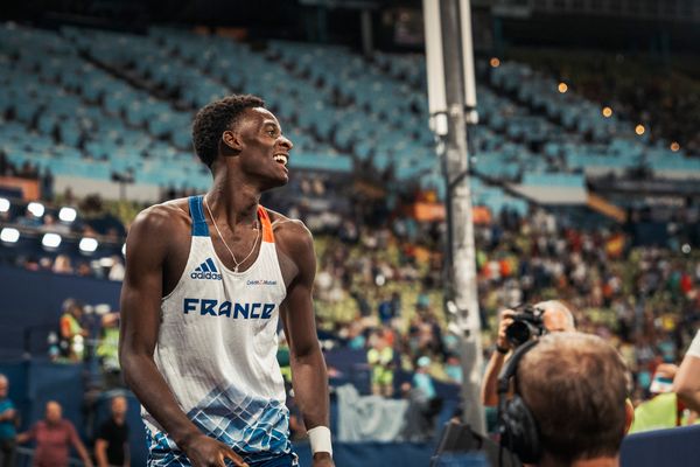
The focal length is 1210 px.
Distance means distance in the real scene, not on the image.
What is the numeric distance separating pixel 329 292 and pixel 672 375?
15.8 metres

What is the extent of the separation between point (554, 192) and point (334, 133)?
6885 mm

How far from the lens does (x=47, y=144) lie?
28.3 m

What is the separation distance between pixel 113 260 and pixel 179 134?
1373 cm

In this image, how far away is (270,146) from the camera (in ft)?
14.9

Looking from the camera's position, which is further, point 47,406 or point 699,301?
point 699,301

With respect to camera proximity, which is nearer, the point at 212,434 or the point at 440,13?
the point at 212,434

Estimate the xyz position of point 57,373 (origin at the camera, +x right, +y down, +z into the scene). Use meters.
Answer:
(-3.50, 1.67, 14.42)

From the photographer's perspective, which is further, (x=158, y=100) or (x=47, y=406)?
(x=158, y=100)

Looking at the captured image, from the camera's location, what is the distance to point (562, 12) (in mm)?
50188

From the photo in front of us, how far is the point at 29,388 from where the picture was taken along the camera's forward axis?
1420 cm

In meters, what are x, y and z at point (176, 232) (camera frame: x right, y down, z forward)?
(-0.62, 0.00, 4.30)

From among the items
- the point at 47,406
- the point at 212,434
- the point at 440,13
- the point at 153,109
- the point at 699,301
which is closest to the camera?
the point at 212,434

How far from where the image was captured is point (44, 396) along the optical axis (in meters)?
14.2

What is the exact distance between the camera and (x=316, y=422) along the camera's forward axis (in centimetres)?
458

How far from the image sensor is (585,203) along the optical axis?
3666cm

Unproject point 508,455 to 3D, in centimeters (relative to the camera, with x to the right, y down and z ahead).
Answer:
(43, 60, 327)

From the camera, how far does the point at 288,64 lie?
4322 cm

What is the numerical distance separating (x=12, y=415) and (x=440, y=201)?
1977 centimetres

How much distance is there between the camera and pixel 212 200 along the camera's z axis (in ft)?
14.9

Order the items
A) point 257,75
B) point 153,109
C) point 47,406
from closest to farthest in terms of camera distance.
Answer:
point 47,406 → point 153,109 → point 257,75

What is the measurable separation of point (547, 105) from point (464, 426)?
37.2 metres

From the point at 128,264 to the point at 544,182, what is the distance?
106 feet
